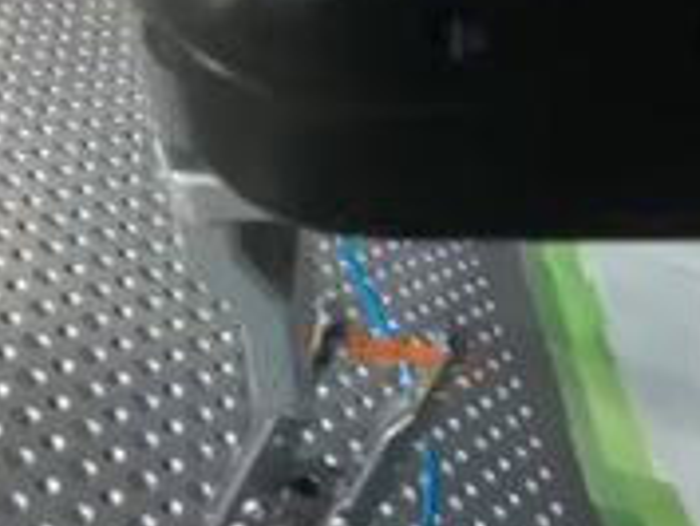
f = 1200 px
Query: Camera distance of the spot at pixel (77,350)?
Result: 446 mm
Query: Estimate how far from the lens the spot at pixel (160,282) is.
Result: 500 mm
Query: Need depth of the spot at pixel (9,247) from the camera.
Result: 480 mm
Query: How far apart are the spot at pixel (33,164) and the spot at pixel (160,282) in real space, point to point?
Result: 85 mm
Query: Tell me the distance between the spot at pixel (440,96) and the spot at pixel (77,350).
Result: 379 mm
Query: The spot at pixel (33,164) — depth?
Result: 534 mm
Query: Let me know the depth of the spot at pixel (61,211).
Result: 514 mm
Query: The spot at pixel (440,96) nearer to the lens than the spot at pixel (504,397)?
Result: yes
